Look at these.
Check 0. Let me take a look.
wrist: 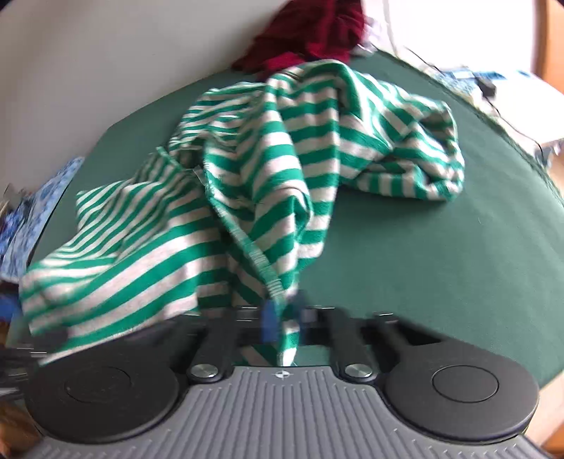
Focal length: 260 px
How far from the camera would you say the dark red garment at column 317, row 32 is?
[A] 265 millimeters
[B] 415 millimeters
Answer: B
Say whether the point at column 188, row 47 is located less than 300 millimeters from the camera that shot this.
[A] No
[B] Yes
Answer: A
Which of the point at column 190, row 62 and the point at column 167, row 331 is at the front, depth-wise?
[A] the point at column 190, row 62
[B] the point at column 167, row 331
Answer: B
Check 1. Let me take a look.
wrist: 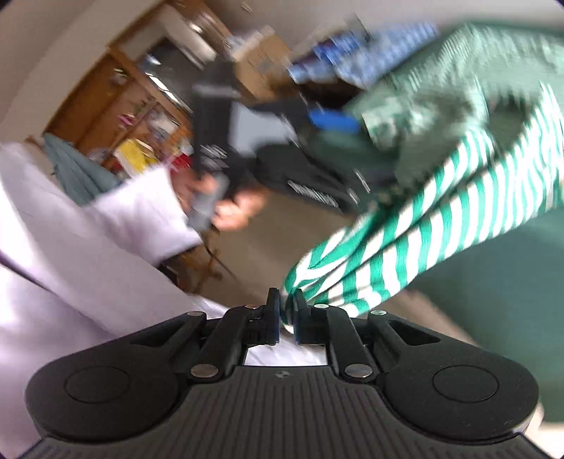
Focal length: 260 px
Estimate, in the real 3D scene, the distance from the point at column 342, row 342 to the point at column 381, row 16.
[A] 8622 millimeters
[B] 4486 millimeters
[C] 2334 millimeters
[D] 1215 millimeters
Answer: D
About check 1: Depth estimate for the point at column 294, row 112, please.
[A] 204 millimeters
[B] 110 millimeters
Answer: A
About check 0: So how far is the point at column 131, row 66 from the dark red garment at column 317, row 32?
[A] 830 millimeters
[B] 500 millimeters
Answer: B
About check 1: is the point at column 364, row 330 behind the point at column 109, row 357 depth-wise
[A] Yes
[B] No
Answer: A
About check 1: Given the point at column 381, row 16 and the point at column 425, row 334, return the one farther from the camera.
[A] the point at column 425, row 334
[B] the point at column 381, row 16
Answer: B
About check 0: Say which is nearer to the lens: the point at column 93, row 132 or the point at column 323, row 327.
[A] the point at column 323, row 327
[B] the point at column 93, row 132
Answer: A
